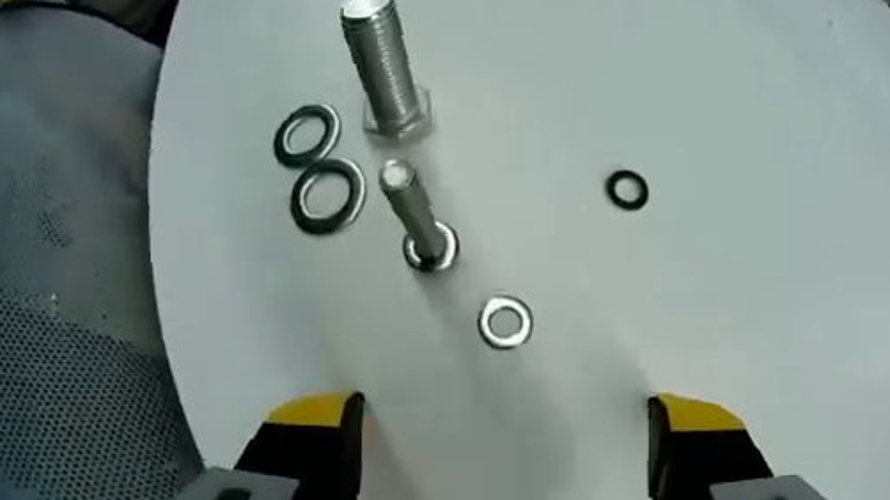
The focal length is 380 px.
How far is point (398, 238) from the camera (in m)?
0.14
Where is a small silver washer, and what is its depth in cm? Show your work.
Location: (500, 304)
Edges: (479, 322), (532, 322)
Apparent size = 532 - 479 = 53 px
Physical size ≈ 1.9 cm
Distance = focal length * physical size / apparent size = 380 * 1.9 / 53 = 13.6 cm
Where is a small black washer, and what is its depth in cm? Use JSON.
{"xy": [617, 176], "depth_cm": 15.3}
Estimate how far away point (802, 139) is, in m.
0.16
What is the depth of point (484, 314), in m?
0.13
